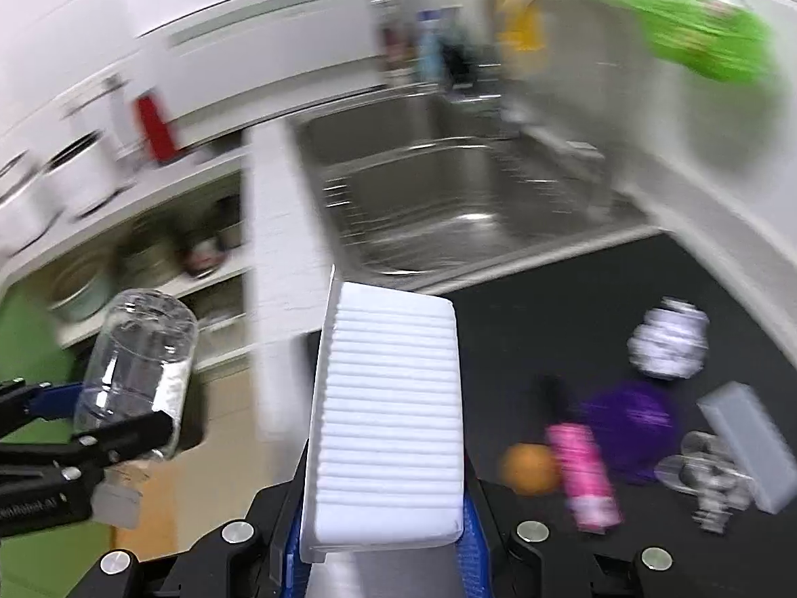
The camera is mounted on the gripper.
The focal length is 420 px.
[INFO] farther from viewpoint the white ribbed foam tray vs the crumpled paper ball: the crumpled paper ball
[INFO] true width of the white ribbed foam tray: 3.9 centimetres
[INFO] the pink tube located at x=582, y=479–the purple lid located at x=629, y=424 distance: 6.8 centimetres
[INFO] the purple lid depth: 26.6 centimetres
